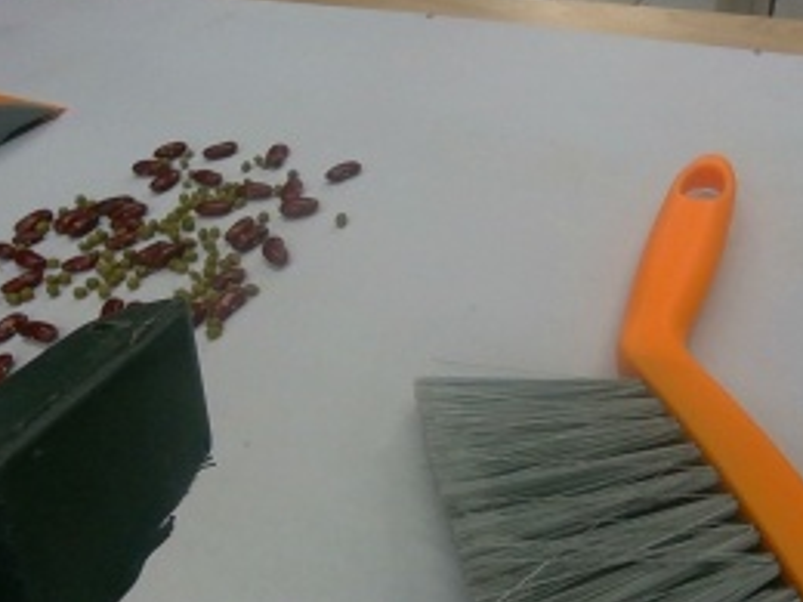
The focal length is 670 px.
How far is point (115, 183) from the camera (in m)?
0.309
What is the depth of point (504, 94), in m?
0.337
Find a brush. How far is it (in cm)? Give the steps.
Position in the image: (668, 575)
Edges: (465, 569), (771, 444)
Apparent size = √((771 - 465)² + (569 - 444)²) = 331 px
True size ≈ 7.7 cm
Depth = focal length × true size / apparent size = 670 × 7.7 / 331 = 15.6 cm
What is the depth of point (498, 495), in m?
0.161
